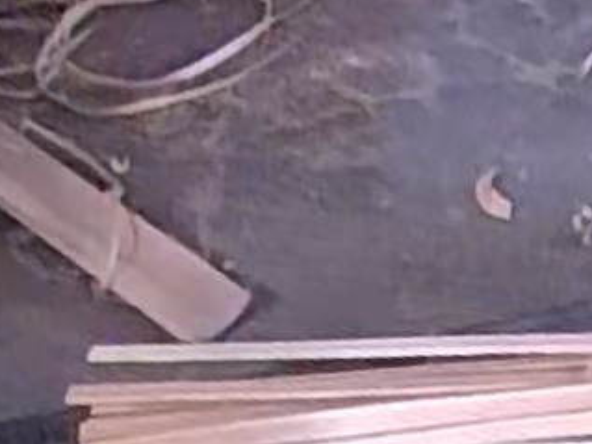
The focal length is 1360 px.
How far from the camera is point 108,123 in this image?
94.5 centimetres

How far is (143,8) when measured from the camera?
1.046m

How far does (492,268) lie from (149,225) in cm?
21.5

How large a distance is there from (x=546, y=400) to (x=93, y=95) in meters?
0.455

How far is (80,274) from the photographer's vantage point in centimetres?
84.6

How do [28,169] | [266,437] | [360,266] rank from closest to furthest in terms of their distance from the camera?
[266,437] → [360,266] → [28,169]

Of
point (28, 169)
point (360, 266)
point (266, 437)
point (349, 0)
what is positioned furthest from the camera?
point (349, 0)

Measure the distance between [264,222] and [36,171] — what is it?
162mm

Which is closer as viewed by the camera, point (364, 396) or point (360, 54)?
point (364, 396)

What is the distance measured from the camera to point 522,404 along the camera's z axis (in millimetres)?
633

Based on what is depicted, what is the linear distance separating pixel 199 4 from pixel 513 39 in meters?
0.245

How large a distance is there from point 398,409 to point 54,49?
1.580ft

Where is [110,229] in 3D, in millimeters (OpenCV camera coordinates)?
(-117, 5, 863)

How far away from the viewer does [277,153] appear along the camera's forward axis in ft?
3.023

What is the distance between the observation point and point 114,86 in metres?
0.977

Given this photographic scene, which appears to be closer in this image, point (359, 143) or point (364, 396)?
point (364, 396)

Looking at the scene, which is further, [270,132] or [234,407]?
[270,132]

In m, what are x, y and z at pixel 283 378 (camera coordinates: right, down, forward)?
(-0.006, 0.073, 0.641)

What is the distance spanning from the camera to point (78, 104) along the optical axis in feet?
3.144

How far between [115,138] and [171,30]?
5.84 inches

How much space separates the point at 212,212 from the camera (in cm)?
87.4

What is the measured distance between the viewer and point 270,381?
63.7 cm

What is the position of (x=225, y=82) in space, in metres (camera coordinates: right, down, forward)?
(-0.050, -0.099, 0.970)
